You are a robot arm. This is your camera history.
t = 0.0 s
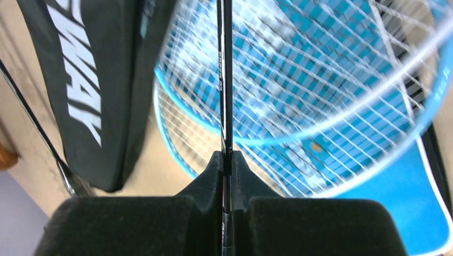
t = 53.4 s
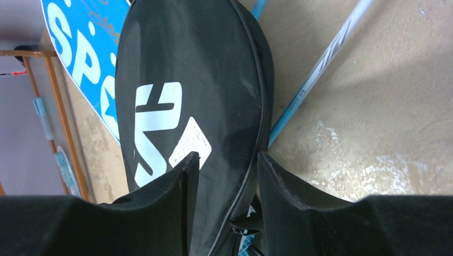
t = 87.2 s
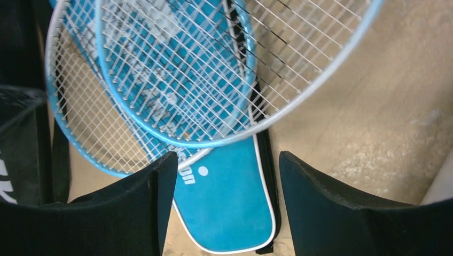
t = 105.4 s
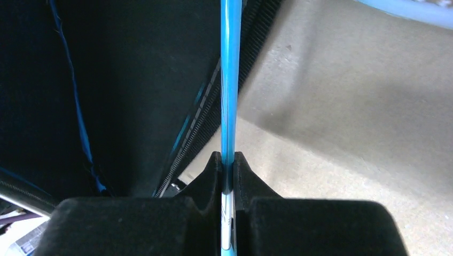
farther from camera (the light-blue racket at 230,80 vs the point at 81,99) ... The point at 81,99
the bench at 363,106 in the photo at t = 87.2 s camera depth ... 0.18 metres
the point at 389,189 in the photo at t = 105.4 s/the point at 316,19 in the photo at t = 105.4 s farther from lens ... The point at 389,189 in the photo at t = 105.4 s
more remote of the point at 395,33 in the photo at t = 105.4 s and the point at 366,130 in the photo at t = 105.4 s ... The point at 366,130 in the photo at t = 105.4 s
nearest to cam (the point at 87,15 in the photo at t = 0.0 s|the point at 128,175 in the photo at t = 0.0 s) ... The point at 87,15 in the photo at t = 0.0 s
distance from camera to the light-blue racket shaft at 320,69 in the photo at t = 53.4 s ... 0.16 metres
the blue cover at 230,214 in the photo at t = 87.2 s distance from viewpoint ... 0.23 metres
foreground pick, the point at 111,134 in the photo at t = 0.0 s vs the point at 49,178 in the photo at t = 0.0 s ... The point at 111,134 in the photo at t = 0.0 s
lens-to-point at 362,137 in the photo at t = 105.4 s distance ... 0.13 metres
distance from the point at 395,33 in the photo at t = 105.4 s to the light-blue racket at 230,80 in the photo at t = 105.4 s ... 0.08 metres
